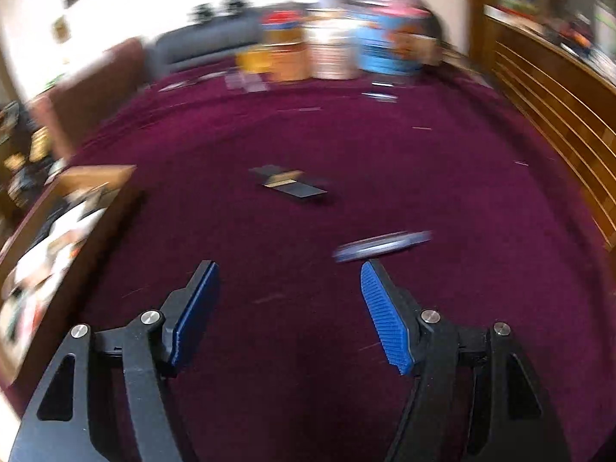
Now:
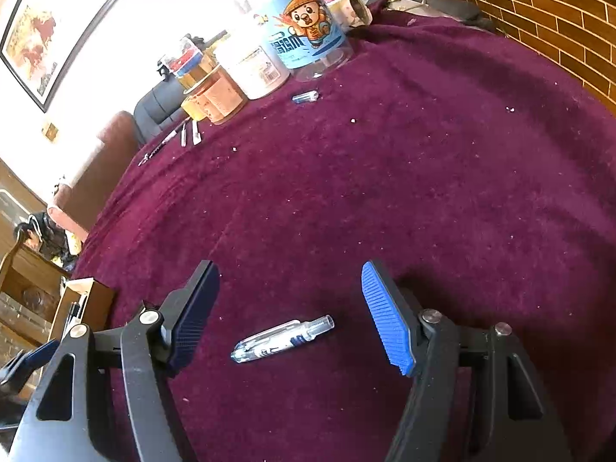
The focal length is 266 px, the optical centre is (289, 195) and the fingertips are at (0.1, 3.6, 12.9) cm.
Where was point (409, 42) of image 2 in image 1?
[466, 95]
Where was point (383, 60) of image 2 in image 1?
[445, 99]
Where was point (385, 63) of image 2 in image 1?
[445, 101]
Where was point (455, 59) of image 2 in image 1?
[494, 121]
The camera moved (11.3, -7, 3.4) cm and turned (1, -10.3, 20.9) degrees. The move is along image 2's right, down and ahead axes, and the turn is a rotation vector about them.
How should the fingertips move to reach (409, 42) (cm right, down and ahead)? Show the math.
Same point in image 1: (466, 95)
Lens distortion: too large to triangulate
Depth by eye ~ 23.7 cm
Right of the camera ~ 13.4 cm
Down from the camera ~ -17.0 cm
From the fingertips = (right, down, depth) - fingertips = (13.4, -17.0, 23.7) - (0.1, 3.6, 12.9) = (13.3, -20.6, 10.8) cm
Is that point where the fingertips would close? no
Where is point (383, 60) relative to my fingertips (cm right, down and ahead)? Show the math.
Same point in image 1: (445, 99)
Lens distortion: too large to triangulate
Depth by eye ~ 25.6 cm
Right of the camera ~ 10.6 cm
Down from the camera ~ -15.1 cm
From the fingertips = (right, down, depth) - fingertips = (10.6, -15.1, 25.6) - (0.1, 3.6, 12.9) = (10.5, -18.7, 12.7) cm
Is that point where the fingertips would close? no
